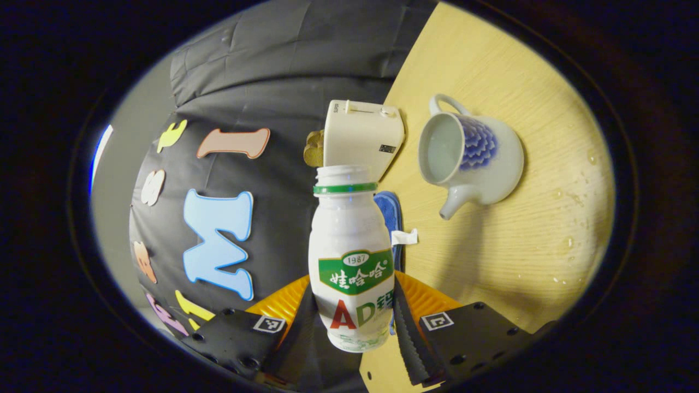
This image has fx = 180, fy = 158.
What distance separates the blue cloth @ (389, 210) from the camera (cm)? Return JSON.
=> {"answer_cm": 33}
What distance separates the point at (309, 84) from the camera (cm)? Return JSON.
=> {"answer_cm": 39}
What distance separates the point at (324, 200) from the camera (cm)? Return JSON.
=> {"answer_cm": 9}
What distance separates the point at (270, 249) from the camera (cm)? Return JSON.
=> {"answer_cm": 42}
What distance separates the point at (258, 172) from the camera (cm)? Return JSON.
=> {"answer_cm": 45}
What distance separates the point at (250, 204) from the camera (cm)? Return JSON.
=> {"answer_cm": 43}
